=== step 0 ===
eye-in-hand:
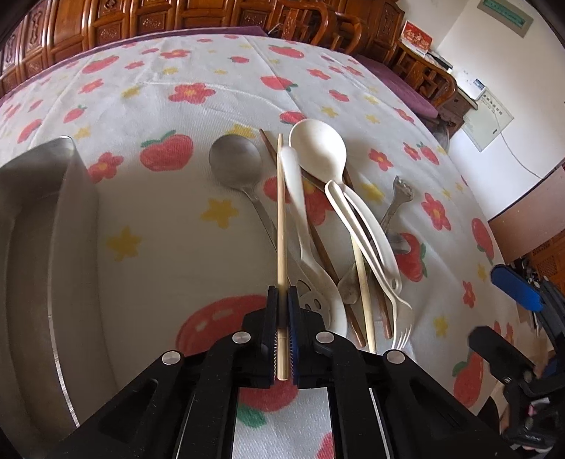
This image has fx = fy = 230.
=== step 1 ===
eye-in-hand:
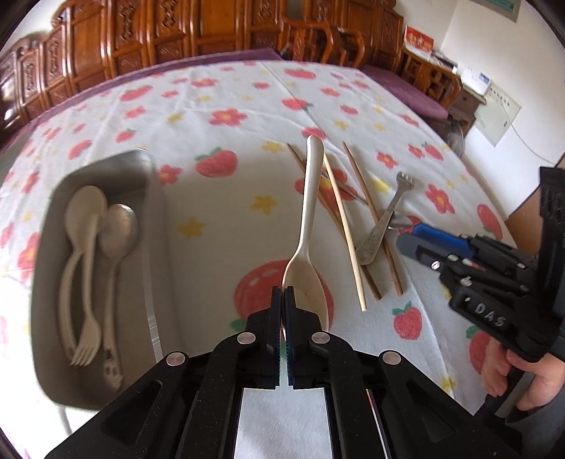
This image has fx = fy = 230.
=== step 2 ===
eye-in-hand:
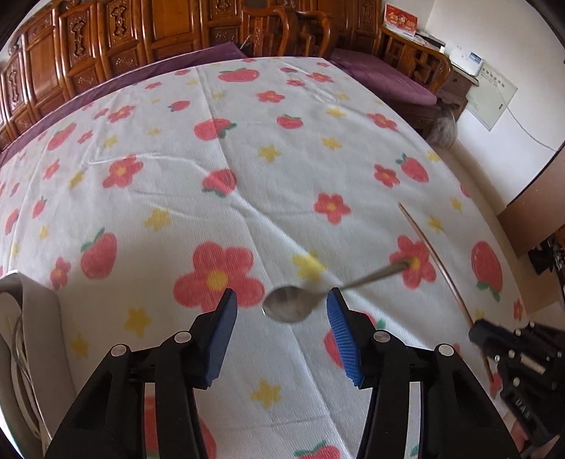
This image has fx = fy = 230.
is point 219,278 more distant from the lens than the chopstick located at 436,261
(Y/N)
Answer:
N
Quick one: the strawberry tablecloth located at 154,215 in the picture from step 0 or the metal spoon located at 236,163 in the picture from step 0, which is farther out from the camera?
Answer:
The metal spoon
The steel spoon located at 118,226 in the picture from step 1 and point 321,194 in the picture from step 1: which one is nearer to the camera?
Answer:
The steel spoon located at 118,226 in the picture from step 1
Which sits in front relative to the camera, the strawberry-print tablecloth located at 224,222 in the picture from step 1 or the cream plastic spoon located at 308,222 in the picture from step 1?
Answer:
The cream plastic spoon
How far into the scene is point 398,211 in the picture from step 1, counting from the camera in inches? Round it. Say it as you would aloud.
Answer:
Ten inches
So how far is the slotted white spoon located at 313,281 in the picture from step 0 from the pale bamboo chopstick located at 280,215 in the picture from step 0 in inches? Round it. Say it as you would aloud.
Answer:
Two inches
